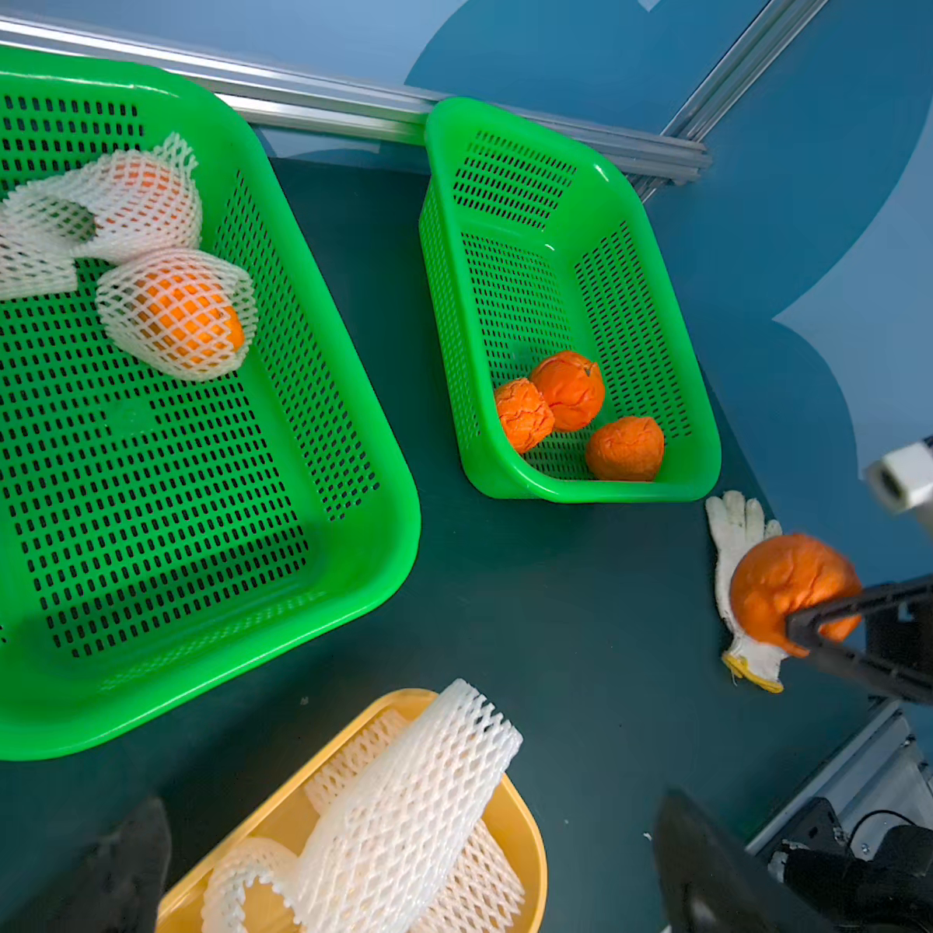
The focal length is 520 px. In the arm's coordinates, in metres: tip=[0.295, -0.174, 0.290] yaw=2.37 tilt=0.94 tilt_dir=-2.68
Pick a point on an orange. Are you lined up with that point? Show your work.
Orange: pixel (795, 571)
Going straight down, the gripper lands at: (229, 751)
Gap right in the image ≈ 0.274 m
Gap up in the image ≈ 0.088 m
Image right, in the arm's axes = (cos(yaw), sin(yaw)) = (cos(2.37), sin(2.37)) = (-0.717, 0.697)
Image up, in the arm's axes = (-sin(yaw), cos(yaw)) = (-0.697, -0.717)
Move = gap right × image right + gap up × image up = 0.274 × (-0.717, 0.697) + 0.088 × (-0.697, -0.717) = (-0.258, 0.128) m
Target = tip + move = (0.295, -0.174) + (-0.258, 0.128) = (0.037, -0.046) m
Length of the move = √((-0.258)² + 0.128²) = 0.288 m
Lined up (within 0.02 m)? 0.288 ≥ 0.02, so no
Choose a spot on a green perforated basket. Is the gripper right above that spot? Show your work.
Green perforated basket: pixel (106, 529)
Going straight down, the gripper lands at: (229, 751)
Gap right in the image ≈ -0.091 m
Gap up in the image ≈ 0.122 m
Image right, in the arm's axes = (cos(yaw), sin(yaw)) = (cos(2.37), sin(2.37)) = (-0.717, 0.697)
Image up, in the arm's axes = (-sin(yaw), cos(yaw)) = (-0.697, -0.717)
Move = gap right × image right + gap up × image up = -0.091 × (-0.717, 0.697) + 0.122 × (-0.697, -0.717) = (-0.020, -0.151) m
Target = tip + move = (0.295, -0.174) + (-0.020, -0.151) = (0.275, -0.325) m
Length of the move = √((-0.020)² + (-0.151)²) = 0.152 m
Lined up (within 0.02 m)? 0.152 ≥ 0.02, so no
